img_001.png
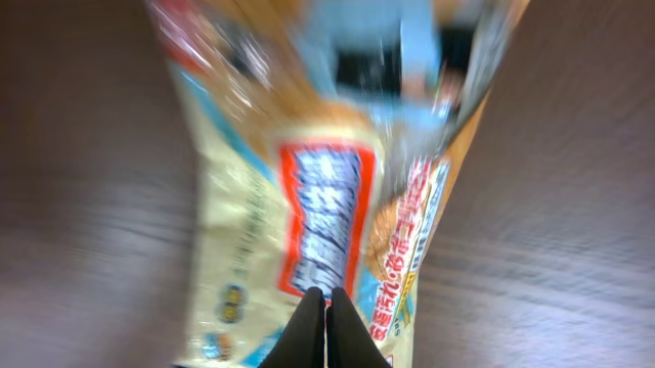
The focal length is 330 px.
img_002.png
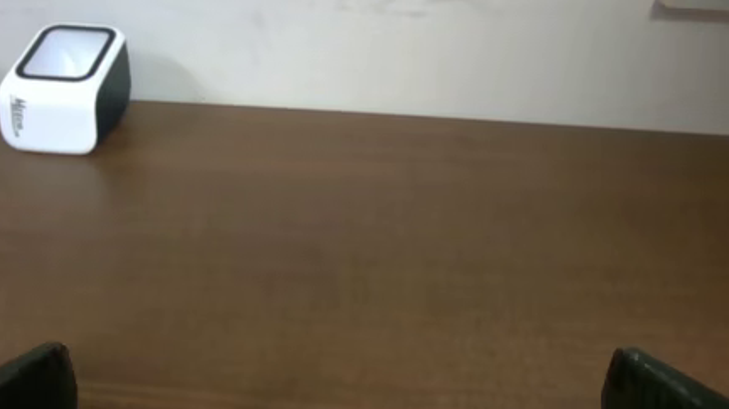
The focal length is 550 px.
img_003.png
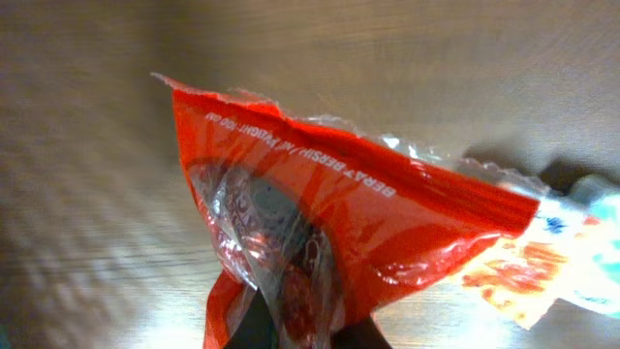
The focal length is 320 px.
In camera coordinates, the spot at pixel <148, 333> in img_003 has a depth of 0.30m.
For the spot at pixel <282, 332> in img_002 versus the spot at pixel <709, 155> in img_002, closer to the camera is the spot at pixel <282, 332> in img_002.
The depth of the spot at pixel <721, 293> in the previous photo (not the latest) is 0.41m.
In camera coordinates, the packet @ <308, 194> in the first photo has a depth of 0.14m.
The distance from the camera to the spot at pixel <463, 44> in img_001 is 0.11m.
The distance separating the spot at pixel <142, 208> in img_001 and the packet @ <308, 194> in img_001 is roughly 0.12m.
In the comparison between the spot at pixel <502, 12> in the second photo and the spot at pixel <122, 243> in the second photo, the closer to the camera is the spot at pixel <122, 243> in the second photo.
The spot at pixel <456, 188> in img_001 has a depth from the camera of 0.15m.
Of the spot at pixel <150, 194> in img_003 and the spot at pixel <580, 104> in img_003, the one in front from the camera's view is the spot at pixel <580, 104> in img_003.
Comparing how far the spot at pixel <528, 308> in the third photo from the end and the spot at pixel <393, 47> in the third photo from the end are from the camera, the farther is the spot at pixel <528, 308> in the third photo from the end.
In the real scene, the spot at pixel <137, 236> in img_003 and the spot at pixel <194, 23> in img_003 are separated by 0.18m, point to point.
